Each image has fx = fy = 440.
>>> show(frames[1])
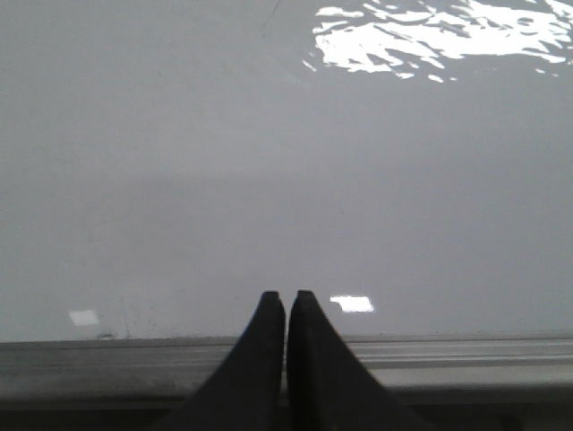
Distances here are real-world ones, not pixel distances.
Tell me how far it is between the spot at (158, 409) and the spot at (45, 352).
About 46 mm
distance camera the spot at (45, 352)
About 155 mm
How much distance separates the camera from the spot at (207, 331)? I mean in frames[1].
About 167 mm
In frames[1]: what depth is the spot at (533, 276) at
About 166 mm
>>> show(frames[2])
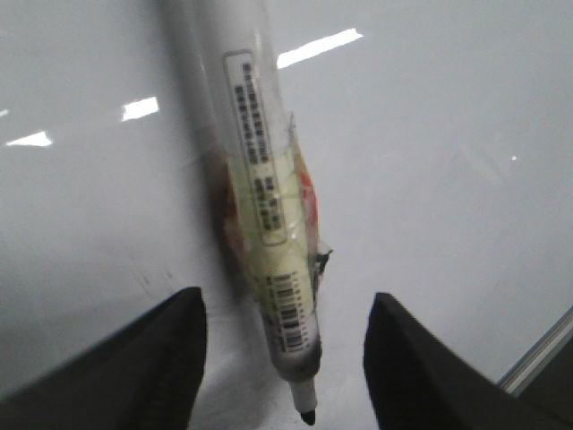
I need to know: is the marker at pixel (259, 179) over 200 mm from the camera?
No
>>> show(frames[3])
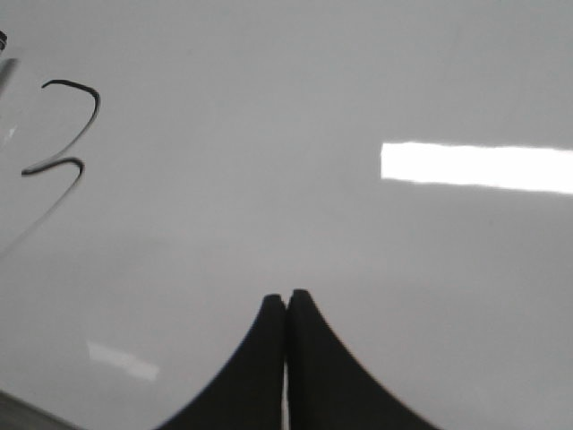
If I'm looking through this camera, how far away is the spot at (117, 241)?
About 240 mm
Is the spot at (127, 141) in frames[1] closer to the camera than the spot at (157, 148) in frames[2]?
No
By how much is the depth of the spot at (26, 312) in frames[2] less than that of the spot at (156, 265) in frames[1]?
55 mm
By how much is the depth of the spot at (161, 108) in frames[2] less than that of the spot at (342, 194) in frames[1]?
49 mm
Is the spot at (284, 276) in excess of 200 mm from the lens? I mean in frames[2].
No
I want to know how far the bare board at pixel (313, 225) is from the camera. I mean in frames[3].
About 209 mm
